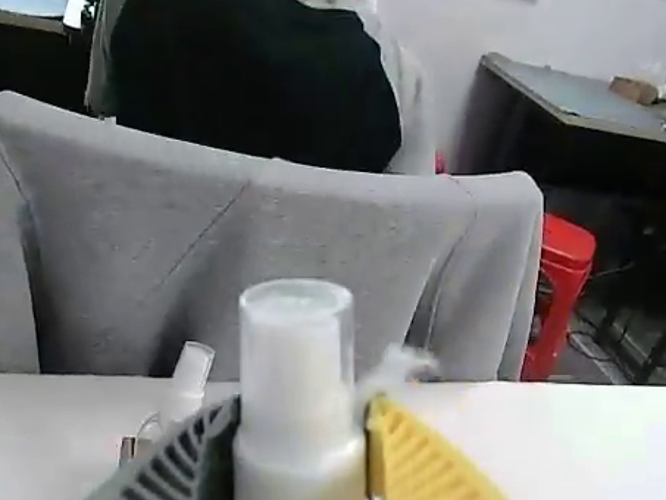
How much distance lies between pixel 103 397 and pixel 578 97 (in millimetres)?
2011

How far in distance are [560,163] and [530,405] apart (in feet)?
5.665

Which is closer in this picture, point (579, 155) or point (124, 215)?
point (124, 215)

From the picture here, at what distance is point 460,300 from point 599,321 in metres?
1.857

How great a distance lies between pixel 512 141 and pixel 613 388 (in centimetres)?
186.5

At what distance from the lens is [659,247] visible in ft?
7.225

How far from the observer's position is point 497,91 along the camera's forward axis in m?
2.490

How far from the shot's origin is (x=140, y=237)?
50.6 centimetres

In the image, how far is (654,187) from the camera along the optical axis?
2297mm

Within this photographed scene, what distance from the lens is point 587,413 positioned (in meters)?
0.636

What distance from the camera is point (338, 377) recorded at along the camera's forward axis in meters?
0.111

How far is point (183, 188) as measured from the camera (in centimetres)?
48.9

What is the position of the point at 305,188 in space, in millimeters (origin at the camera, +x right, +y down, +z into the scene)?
(-22, -47, 512)

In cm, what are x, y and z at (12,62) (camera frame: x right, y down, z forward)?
(-74.0, -43.2, 153.7)

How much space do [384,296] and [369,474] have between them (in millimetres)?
477

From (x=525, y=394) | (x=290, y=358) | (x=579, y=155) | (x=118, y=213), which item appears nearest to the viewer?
(x=290, y=358)

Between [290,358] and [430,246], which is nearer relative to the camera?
[290,358]

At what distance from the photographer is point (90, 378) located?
1.738 ft

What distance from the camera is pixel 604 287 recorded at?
2380 millimetres

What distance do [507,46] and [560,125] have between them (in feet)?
1.441

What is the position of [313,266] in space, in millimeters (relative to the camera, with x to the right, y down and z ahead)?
(-16, 14, 549)

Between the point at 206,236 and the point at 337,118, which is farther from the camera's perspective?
the point at 337,118

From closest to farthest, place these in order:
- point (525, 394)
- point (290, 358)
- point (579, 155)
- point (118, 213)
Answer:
point (290, 358) < point (118, 213) < point (525, 394) < point (579, 155)
